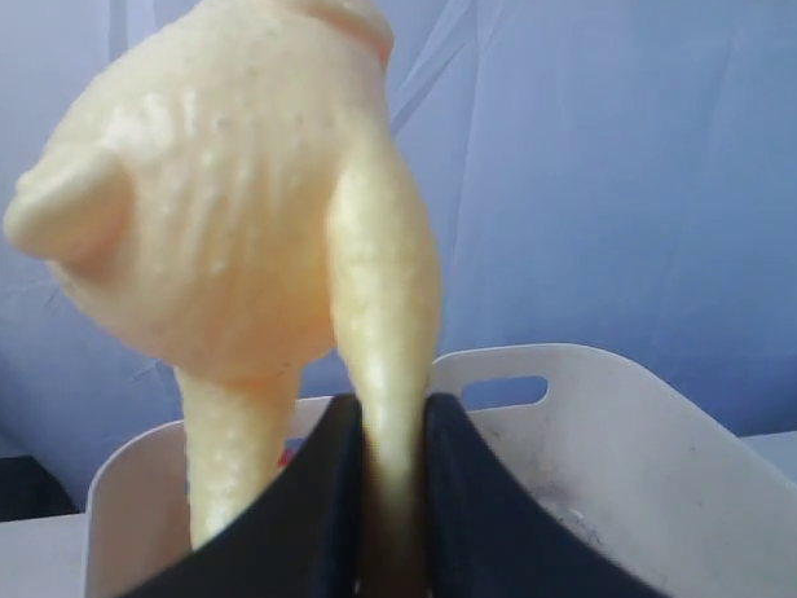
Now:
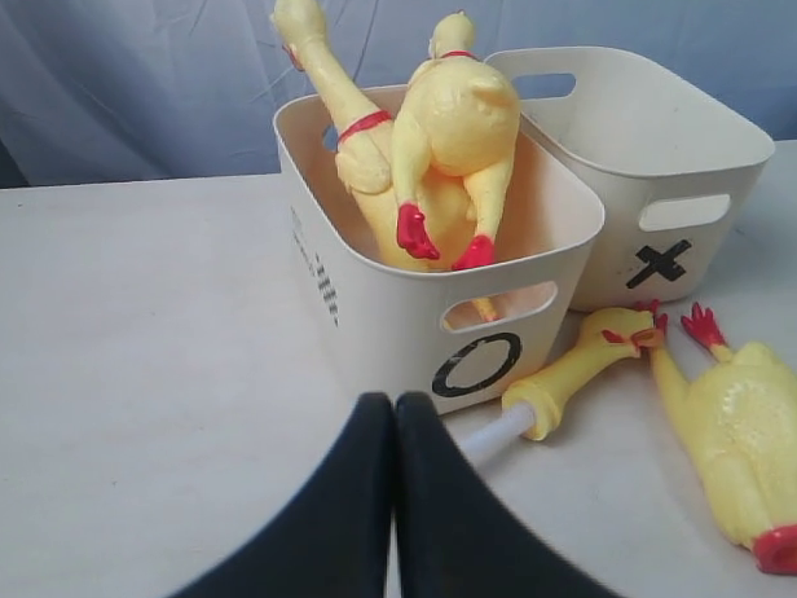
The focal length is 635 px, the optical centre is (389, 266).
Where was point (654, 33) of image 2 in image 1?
[630, 300]
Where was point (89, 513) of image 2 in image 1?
out of view
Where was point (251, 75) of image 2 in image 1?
[129, 351]
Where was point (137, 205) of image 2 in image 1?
out of view
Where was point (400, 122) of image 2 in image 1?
hidden
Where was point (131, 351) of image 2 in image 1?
out of view
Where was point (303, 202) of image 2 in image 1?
out of view
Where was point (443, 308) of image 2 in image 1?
out of view
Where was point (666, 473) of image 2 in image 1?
out of view
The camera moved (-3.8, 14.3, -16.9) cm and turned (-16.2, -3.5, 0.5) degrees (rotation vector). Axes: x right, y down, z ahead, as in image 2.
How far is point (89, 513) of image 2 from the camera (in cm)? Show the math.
Same point in image 1: out of view, so can't triangulate
Depth ≈ 38.2 cm
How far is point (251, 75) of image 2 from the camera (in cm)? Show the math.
Same point in image 1: (129, 351)
Lens distortion: small
With the camera's turn undone = (129, 351) rotated by (16.2, 3.5, -0.5) degrees = (173, 172)
Disparity in y = 172 - 75 = 97 px
Pixels from centre = 172 - 266 = -94 px
Depth = (focal length * move down - pixels from centre * move ahead) / disparity = (635 * 14.3 - (-94) * (-16.9)) / 97 = (9080.5 - 1588.6) / 97 = 7491.9 / 97 = 77.2 cm
